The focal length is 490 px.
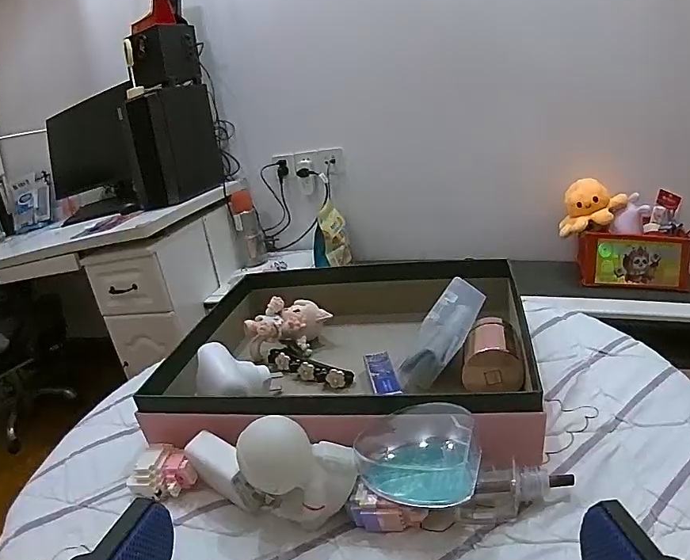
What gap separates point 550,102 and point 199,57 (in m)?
1.113

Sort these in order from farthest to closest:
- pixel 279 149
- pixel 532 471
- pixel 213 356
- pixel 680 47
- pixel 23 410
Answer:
pixel 23 410 → pixel 279 149 → pixel 680 47 → pixel 213 356 → pixel 532 471

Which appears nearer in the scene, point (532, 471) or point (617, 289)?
point (532, 471)

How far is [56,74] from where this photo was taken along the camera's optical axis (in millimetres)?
1777

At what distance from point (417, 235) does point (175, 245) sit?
2.462ft

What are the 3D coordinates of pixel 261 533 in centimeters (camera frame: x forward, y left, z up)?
(25.8, 5.2, -14.7)

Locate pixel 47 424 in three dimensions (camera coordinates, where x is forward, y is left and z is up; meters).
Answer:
(1.702, 1.255, -0.543)

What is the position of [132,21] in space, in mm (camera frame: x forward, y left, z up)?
(1314, 678, 859)

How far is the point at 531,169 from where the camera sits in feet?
4.525

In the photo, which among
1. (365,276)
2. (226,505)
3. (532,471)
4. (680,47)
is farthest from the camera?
(680,47)

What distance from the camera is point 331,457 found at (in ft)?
0.851

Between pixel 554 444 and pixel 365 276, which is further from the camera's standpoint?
pixel 365 276

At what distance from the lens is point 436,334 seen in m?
0.348

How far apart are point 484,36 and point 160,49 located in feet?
3.114

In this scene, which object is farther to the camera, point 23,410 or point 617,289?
point 23,410

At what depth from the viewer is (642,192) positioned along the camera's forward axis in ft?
4.200

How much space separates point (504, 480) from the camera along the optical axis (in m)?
0.254

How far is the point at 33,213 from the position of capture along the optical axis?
2.016m

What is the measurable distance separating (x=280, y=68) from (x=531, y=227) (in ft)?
3.117

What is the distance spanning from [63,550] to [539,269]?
1.390 m

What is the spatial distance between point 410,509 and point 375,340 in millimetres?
226

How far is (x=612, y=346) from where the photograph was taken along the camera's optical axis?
15.02 inches

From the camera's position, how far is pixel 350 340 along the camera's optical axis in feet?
1.517
